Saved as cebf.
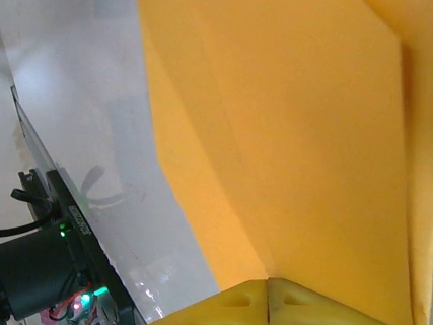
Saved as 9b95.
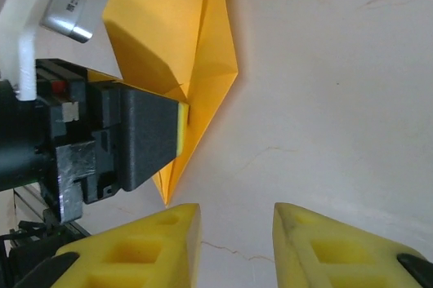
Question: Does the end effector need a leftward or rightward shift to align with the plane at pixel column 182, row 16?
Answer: Left

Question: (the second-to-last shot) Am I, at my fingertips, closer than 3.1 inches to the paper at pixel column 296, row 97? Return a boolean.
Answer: True

